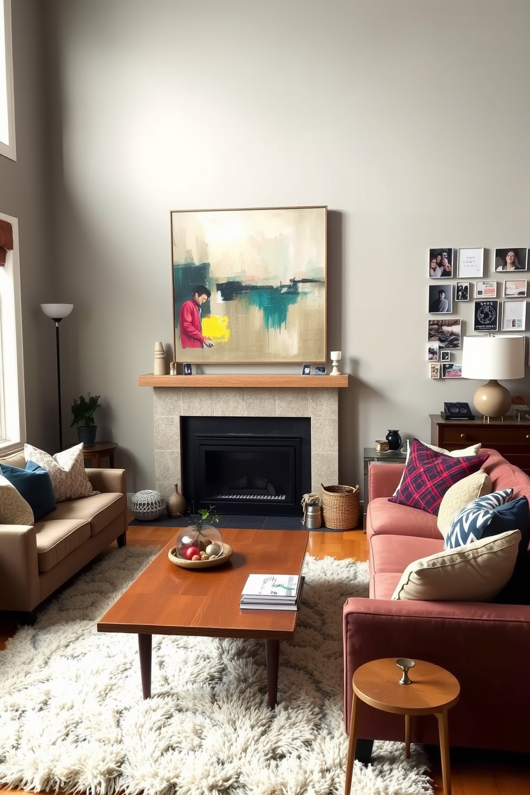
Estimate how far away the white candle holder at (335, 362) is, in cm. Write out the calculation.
Endpoints: (336, 351), (335, 375)
Real span ≈ 19.1 cm
Span in the image = √((336 - 335)² + (375 - 351)²) = 24 px
Focal length ≈ 660 px
Depth = focal length · real span / span in the image = 660 · 19.1 / 24 = 525.3 cm
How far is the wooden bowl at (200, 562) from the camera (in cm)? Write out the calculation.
Endpoints: (168, 560), (232, 554)
Real span ≈ 30.6 cm
Span in the image = √((232 - 168)² + (560 - 554)²) = 64 px
Depth = focal length · real span / span in the image = 660 · 30.6 / 64 = 315.6 cm
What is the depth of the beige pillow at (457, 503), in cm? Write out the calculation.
Endpoints: (488, 475), (437, 527)
Real span ≈ 36.6 cm
Span in the image = √((488 - 437)² + (527 - 475)²) = 73 px
Depth = focal length · real span / span in the image = 660 · 36.6 / 73 = 330.9 cm
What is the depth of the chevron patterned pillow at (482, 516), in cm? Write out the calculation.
Endpoints: (444, 550), (512, 489)
Real span ≈ 35.1 cm
Span in the image = √((512 - 444)² + (550 - 489)²) = 91 px
Depth = focal length · real span / span in the image = 660 · 35.1 / 91 = 254.6 cm
